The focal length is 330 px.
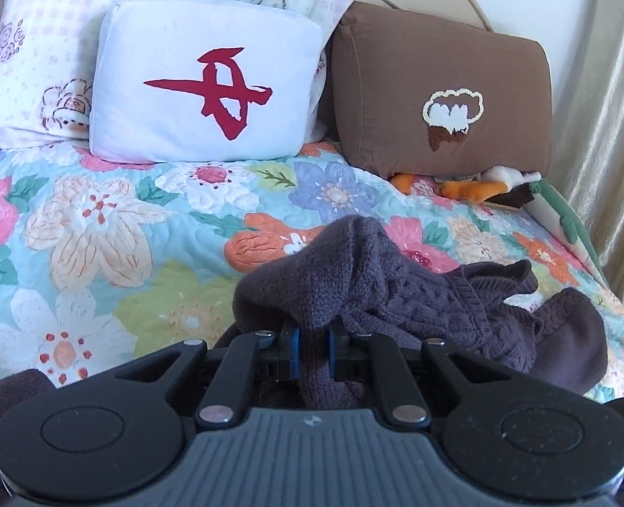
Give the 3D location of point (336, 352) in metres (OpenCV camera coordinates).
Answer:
(0.008, 0.032, 0.104)

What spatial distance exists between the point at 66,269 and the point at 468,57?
2.366ft

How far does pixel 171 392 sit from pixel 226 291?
8.88 inches

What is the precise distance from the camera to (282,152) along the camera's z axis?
48.9 centimetres

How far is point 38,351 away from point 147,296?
0.110 m

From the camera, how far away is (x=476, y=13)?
585 millimetres

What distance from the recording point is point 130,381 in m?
0.066

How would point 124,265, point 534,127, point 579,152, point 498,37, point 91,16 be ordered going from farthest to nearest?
point 579,152 > point 534,127 > point 498,37 > point 91,16 > point 124,265

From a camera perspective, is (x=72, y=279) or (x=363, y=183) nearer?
(x=72, y=279)

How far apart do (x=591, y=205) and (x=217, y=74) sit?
1.180m

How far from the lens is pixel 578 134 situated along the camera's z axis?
2.706 feet

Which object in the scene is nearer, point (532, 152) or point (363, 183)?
point (363, 183)

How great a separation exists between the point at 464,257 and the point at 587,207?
822 mm

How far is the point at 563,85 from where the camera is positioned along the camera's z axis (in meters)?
0.836

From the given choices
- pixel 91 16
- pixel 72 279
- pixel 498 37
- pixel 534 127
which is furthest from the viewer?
pixel 534 127

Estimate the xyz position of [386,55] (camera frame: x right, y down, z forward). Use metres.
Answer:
(0.129, -0.340, 0.484)

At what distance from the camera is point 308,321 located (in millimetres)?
124

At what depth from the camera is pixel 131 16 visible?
0.296 metres

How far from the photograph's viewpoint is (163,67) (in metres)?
0.338

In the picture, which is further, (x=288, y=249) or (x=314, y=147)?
(x=314, y=147)

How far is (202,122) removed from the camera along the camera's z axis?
15.47 inches

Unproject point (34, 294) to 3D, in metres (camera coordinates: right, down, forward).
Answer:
(-0.231, 0.037, 0.200)

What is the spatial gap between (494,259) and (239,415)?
551 millimetres
